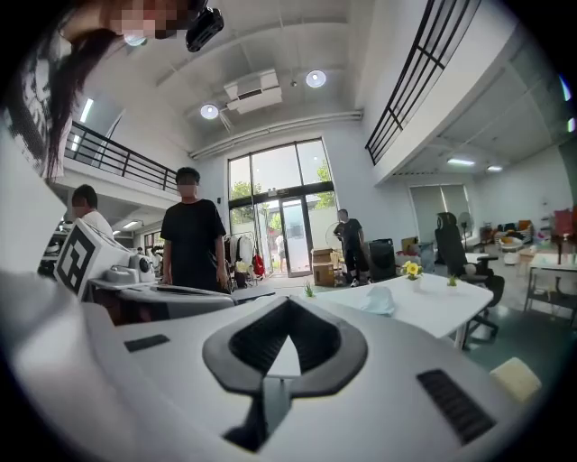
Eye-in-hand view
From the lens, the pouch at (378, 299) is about 0.49 m away.
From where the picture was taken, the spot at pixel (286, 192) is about 4.10 m away.
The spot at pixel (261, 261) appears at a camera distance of 3.78 m.
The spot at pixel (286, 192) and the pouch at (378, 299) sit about 3.90 m from each other.
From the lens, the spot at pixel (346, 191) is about 3.53 m away.
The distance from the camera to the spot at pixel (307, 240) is 3.92 m.
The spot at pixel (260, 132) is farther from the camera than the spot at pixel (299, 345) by 3.62 m.
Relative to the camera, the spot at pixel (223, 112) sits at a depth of 3.22 m.
